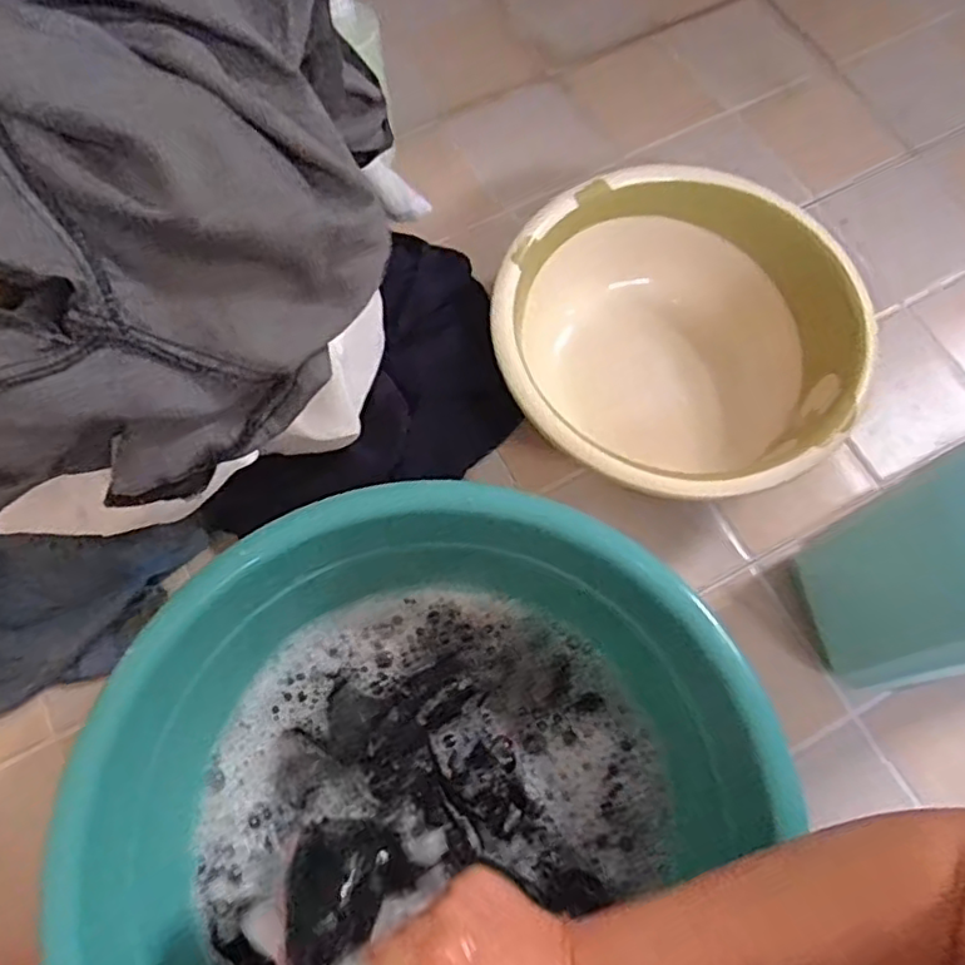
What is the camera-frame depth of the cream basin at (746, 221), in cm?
67.5
